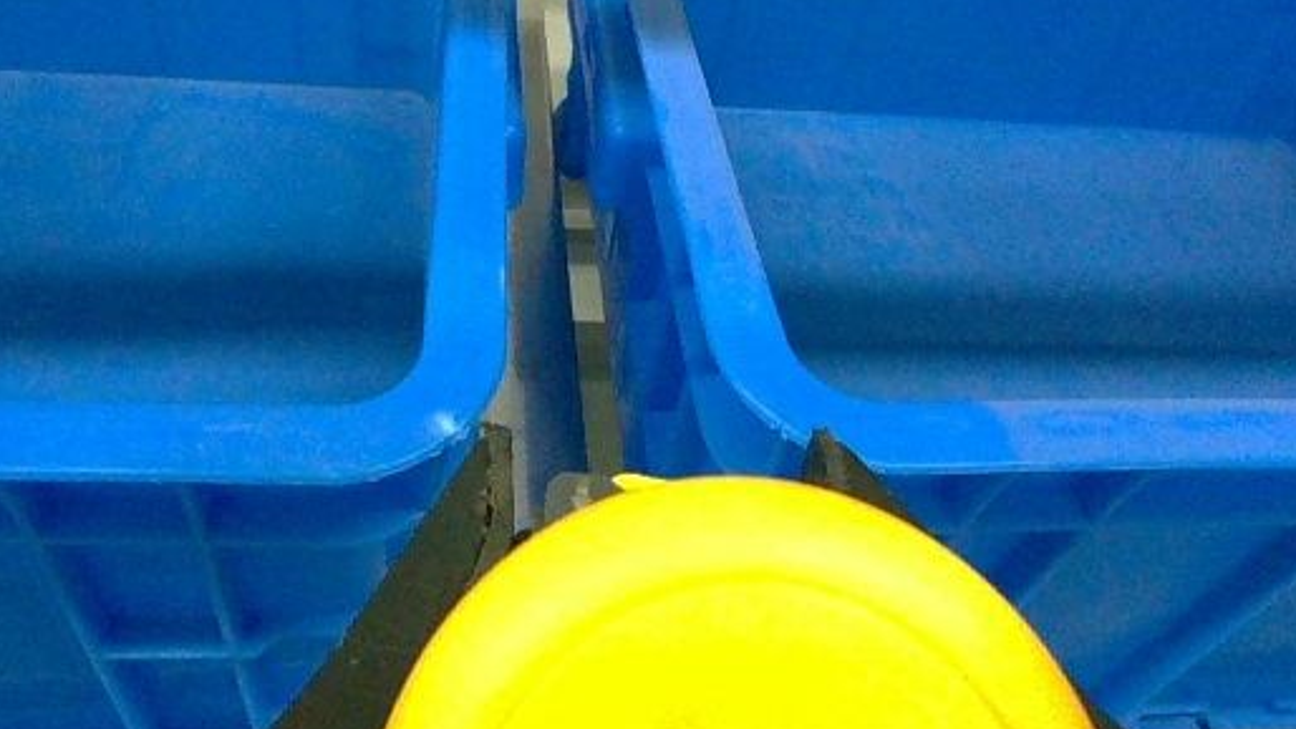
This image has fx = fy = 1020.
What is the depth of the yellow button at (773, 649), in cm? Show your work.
Real span: about 4.4 cm
Edge pixels: (424, 649), (1047, 649)
Span in pixels = 1047 - 424 = 623 px
Distance = focal length * real span / span in pixels = 1020 * 4.4 / 623 = 7.2 cm
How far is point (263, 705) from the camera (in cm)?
23.9
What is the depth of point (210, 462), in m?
0.160
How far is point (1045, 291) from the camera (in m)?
0.463
